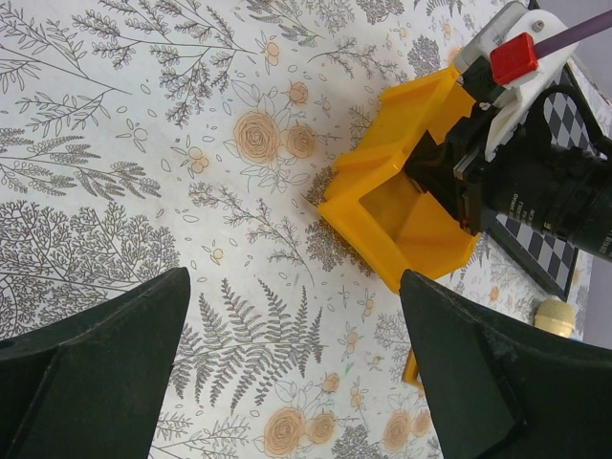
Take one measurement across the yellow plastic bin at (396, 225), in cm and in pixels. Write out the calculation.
Actual size: about 16.2 cm
Edges: (380, 111), (441, 275)
Size in the image = sqrt((441 - 380)^2 + (275 - 111)^2) = 175 px
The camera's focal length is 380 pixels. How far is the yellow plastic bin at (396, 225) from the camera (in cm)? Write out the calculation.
Depth = focal length * actual size / size in the image = 380 * 16.2 / 175 = 35.2 cm
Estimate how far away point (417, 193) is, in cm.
38.8
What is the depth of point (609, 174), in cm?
21.9
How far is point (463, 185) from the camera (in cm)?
26.9
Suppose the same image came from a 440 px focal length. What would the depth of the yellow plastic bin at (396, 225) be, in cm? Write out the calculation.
Depth = focal length * actual size / size in the image = 440 * 16.2 / 175 = 40.7 cm
